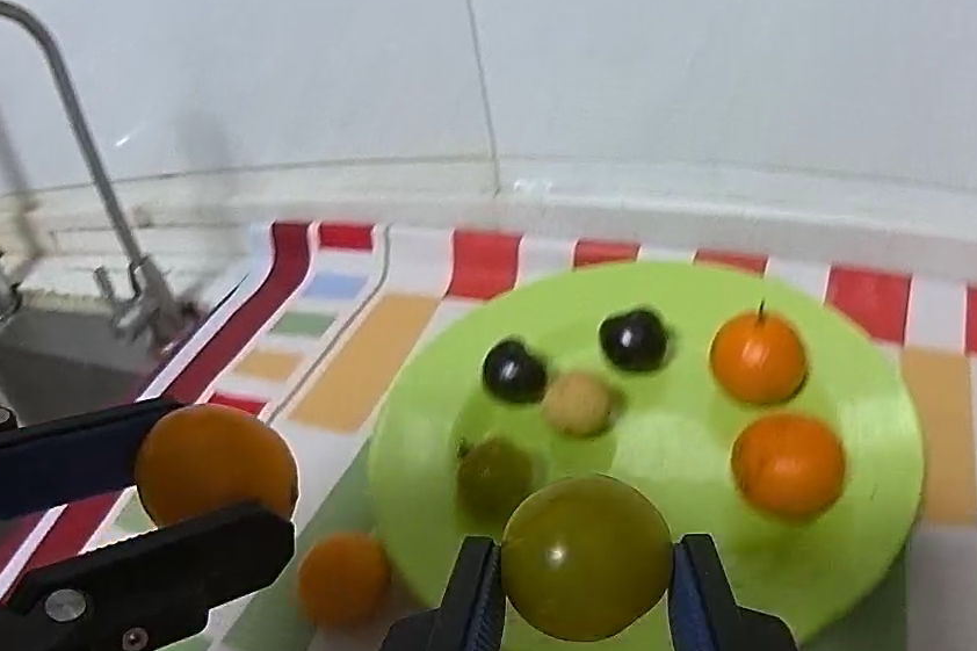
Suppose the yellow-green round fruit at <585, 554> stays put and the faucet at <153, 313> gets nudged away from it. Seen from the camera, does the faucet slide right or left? left
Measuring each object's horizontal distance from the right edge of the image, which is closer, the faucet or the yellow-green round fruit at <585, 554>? the yellow-green round fruit
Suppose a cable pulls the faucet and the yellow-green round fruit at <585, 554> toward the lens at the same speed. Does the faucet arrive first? no
